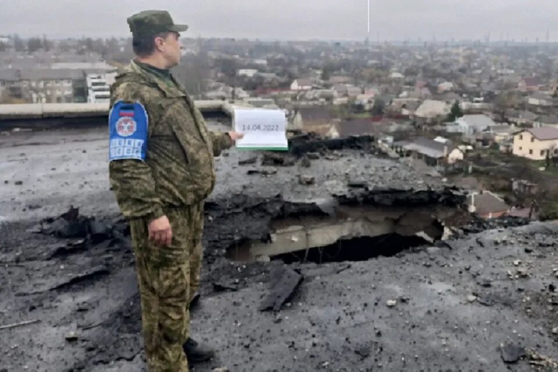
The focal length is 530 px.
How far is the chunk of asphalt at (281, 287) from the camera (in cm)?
339.1
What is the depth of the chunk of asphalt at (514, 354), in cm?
274.6
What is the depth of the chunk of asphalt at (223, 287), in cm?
344.9
